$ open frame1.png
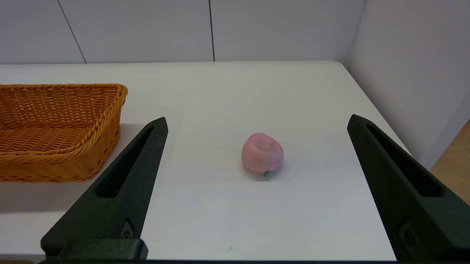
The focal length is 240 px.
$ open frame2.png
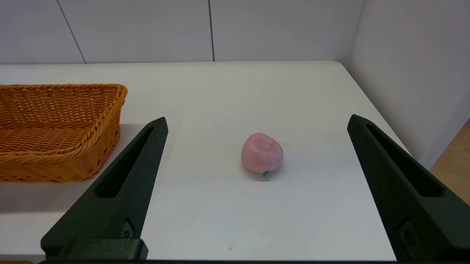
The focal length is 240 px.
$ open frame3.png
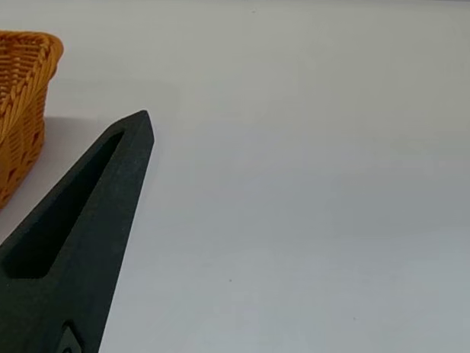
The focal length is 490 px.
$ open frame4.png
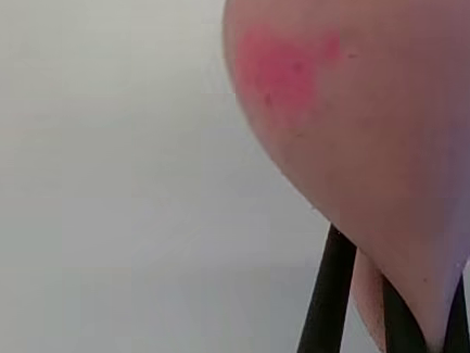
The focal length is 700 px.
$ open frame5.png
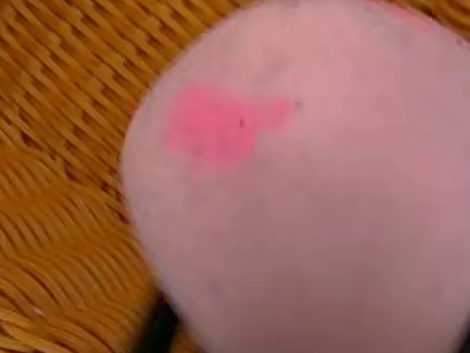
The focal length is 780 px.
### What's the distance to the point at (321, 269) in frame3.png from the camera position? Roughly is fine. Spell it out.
Thirty-two centimetres.

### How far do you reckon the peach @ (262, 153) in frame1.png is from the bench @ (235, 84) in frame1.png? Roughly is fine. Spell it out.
Thirty centimetres.

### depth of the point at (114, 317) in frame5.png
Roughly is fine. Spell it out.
Twenty-three centimetres.

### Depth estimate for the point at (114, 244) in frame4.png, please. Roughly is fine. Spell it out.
Twenty-one centimetres.

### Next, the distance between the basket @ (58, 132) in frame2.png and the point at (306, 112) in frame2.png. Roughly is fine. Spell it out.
Forty-seven centimetres.

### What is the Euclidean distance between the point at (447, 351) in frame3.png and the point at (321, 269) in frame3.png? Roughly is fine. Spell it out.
Nine centimetres.

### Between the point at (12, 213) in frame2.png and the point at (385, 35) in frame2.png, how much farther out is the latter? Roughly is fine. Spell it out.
Twenty centimetres.

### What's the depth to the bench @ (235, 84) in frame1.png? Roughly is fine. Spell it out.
Fifty-eight centimetres.

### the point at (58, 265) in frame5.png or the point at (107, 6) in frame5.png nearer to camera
The point at (58, 265) in frame5.png.

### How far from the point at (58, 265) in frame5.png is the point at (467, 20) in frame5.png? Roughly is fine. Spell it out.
Sixteen centimetres.

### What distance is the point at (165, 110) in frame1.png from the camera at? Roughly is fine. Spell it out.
Forty-nine centimetres.

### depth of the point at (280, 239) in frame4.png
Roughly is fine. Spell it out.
Twenty centimetres.

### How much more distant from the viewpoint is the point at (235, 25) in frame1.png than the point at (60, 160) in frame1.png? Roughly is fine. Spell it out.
Thirty-five centimetres.

